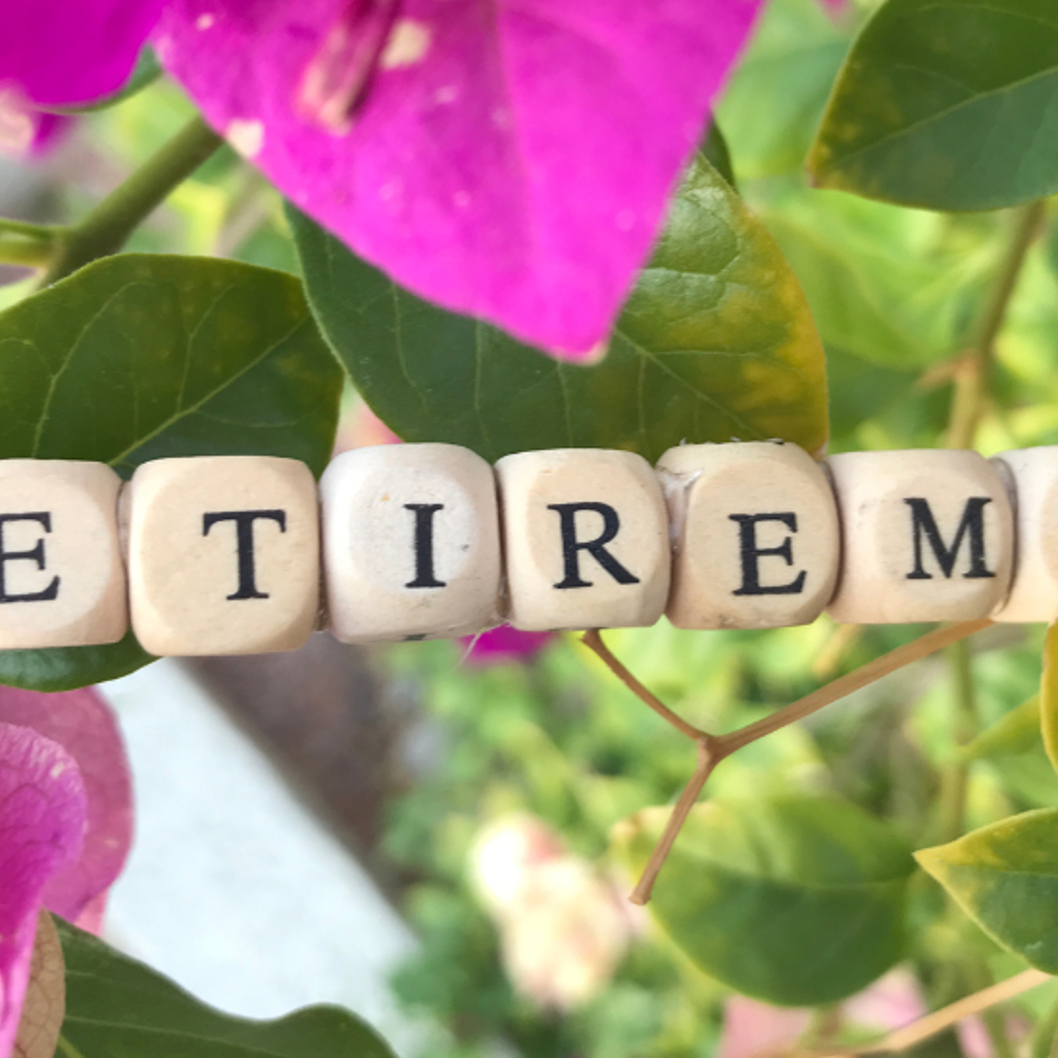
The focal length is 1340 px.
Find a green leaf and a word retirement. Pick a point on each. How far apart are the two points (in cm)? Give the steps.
Green leaf: pixel (651, 372), depth ≈ 7.6 cm
Word retirement: pixel (558, 547), depth ≈ 6.9 cm
Offset across the image ≈ 1.1 cm
Depth offset = 7.6 - 6.9 = 0.7 cm
Straight-line distance = √(offset across the image² + depth offset²) = √(1.1² + 0.7²) = 1.3 cm
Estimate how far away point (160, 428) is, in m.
0.077
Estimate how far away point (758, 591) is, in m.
0.072
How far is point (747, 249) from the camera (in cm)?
7.2
